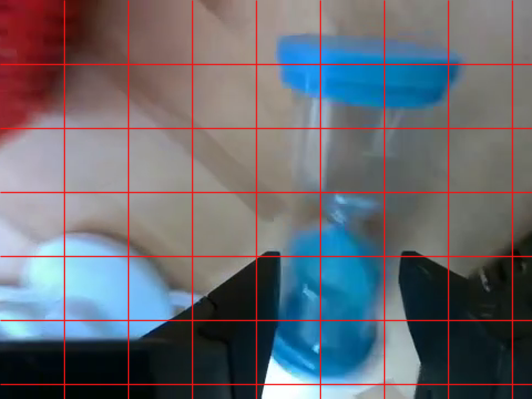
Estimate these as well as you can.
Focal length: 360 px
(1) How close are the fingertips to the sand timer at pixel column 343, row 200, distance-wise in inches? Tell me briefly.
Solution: Approximately 1.0 inches.
